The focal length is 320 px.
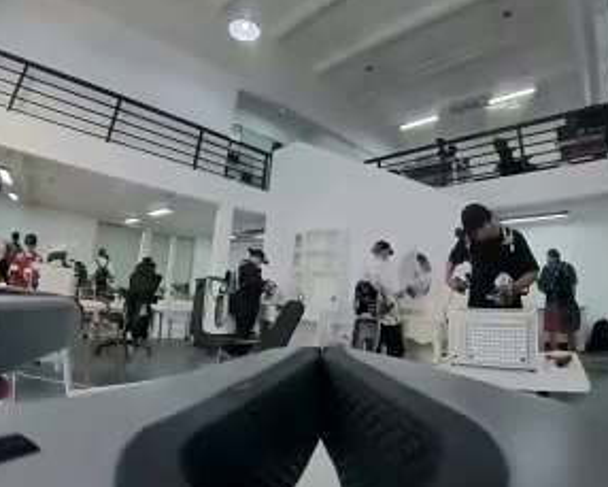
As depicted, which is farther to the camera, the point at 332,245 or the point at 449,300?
the point at 332,245

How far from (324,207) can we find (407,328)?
2.20 meters

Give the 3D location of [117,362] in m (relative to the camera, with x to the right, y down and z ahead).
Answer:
(-2.119, 1.410, 3.430)

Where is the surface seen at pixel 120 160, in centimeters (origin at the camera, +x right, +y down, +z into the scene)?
(-284.4, -119.1, 449.6)

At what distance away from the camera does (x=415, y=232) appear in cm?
388.7

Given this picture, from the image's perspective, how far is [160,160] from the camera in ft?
16.09

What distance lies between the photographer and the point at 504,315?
4.473 feet

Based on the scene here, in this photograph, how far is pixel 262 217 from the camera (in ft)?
20.36

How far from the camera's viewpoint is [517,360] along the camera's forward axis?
1.29 meters

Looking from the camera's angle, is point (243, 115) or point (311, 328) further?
point (243, 115)

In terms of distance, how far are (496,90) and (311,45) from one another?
14.025 feet

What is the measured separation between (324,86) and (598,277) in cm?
666.9

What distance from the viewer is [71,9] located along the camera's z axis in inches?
151.76

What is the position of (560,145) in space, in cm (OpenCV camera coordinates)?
(388.4, -136.0, 386.8)

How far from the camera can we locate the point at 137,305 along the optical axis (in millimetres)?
3719

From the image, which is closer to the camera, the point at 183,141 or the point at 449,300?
the point at 449,300

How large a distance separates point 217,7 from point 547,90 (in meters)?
7.23

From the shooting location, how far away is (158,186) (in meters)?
4.88

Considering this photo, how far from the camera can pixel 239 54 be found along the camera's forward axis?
5655mm

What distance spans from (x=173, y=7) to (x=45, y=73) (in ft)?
8.46

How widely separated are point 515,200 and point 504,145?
118.3 cm
